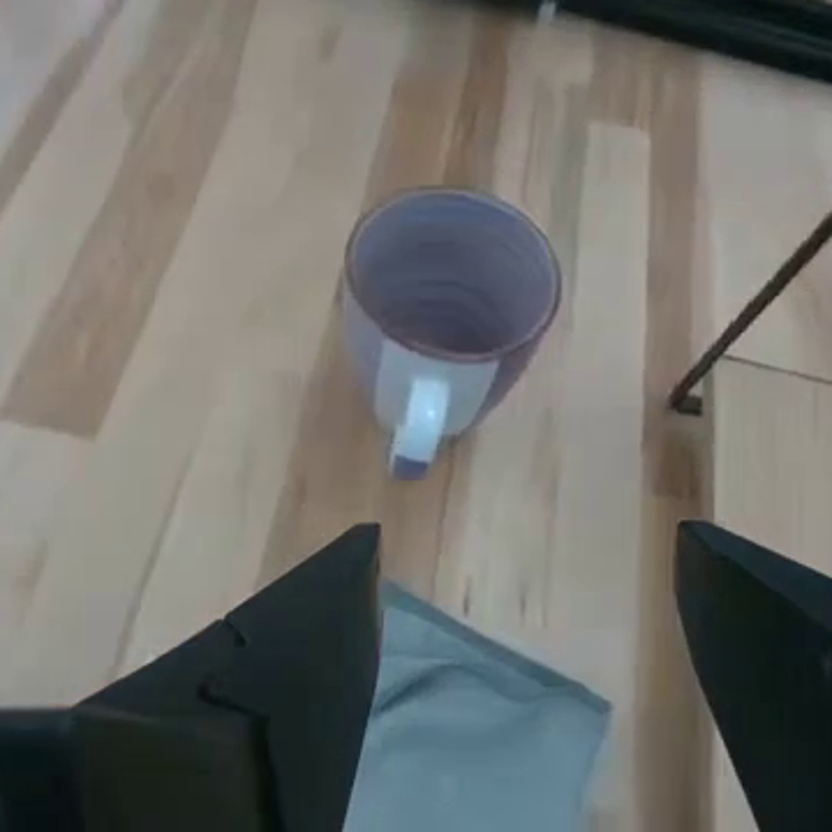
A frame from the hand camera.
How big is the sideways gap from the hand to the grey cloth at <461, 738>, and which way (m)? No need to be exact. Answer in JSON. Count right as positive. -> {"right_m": -0.01}
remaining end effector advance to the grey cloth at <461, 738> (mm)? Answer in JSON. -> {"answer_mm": 132}
